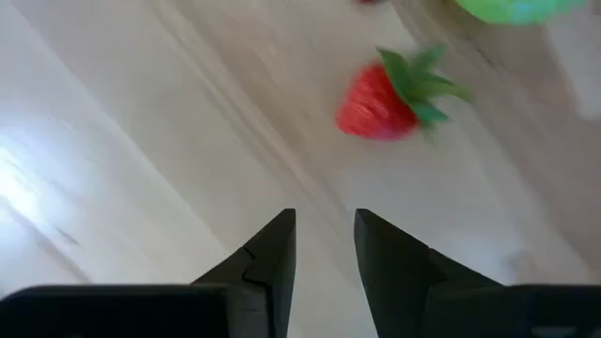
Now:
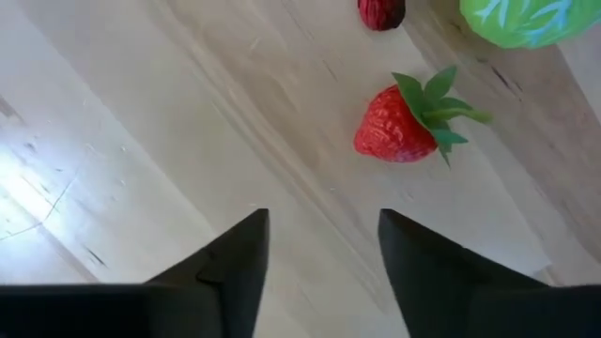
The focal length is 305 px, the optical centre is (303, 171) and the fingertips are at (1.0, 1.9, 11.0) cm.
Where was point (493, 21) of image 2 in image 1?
out of view
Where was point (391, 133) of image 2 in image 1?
[374, 110]
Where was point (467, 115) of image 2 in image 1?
[450, 92]
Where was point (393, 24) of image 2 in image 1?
out of view
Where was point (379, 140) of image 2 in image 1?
[362, 117]
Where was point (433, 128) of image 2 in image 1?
[415, 105]
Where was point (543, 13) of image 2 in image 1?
out of view
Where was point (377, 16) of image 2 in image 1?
out of view
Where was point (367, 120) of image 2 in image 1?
[350, 97]
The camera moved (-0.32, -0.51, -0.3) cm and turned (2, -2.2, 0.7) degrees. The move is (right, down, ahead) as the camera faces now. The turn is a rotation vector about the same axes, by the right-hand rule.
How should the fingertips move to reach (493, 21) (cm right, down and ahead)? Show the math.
Same point in image 1: out of view, so can't triangulate
Depth by eye ≈ 9.8 cm
Right of the camera ≈ 6.2 cm
Down from the camera ≈ -4.9 cm
Offset = (right, down, depth) − fingertips = (6.2, -4.9, 9.8) − (1.0, 1.9, 11.0) = (5.2, -6.8, -1.2) cm
Between the fingers? no
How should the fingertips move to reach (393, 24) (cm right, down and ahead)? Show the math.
Same point in image 1: out of view, so can't triangulate
Depth by eye ≈ 11.8 cm
Right of the camera = (x − centre x) × depth ÷ focal length = (393 − 303) × 11.8 ÷ 305 = 3.5 cm
Down from the camera = (y − centre y) × depth ÷ focal length = (24 − 171) × 11.8 ÷ 305 = -5.7 cm
Offset = (right, down, depth) − fingertips = (3.5, -5.7, 11.8) − (1.0, 1.9, 11.0) = (2.5, -7.6, 0.8) cm
Between the fingers? no
